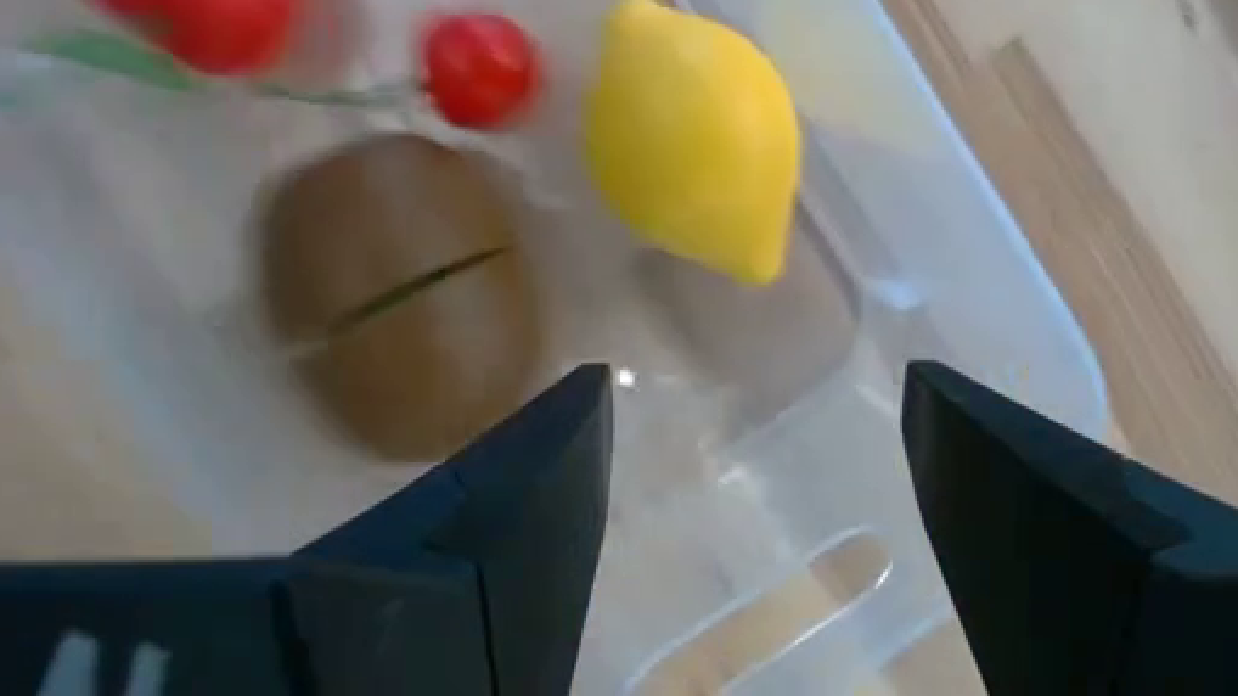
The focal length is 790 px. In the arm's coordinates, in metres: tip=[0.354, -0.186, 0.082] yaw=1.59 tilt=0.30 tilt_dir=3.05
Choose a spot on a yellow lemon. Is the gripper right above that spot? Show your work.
Yellow lemon: at (684, 137)
Going straight down, the gripper lands at: (721, 308)
Error right in the picture ≈ -0.011 m
Error up in the picture ≈ 0.038 m
Picture right, in the arm's axes = (cos(yaw), sin(yaw)) = (cos(1.59), sin(1.59)) = (-0.019, 1.000)
Picture up, in the arm's axes = (-sin(yaw), cos(yaw)) = (-1.000, -0.019)
Move = error right * picture right + error up * picture up = -0.011 * (-0.019, 1.000) + 0.038 * (-1.000, -0.019) = (-0.038, -0.012) m
Goal = tip + move = (0.354, -0.186) + (-0.038, -0.012) = (0.316, -0.198) m
Length of the move = sqrt((-0.038)^2 + (-0.012)^2) = 0.040 m
Lined up (within 0.02 m)? 0.040 >= 0.02, so no
